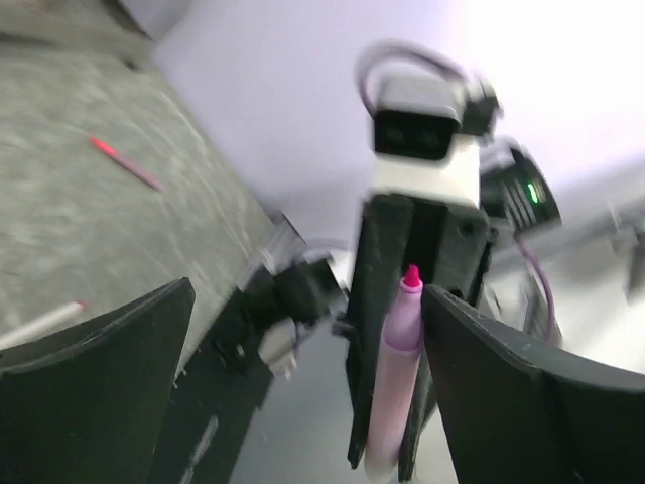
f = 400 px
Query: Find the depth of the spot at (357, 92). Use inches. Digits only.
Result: 27.2
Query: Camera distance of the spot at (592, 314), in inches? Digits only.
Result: 35.8
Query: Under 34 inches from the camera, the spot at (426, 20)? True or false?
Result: True.
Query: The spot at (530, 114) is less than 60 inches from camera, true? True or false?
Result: True.
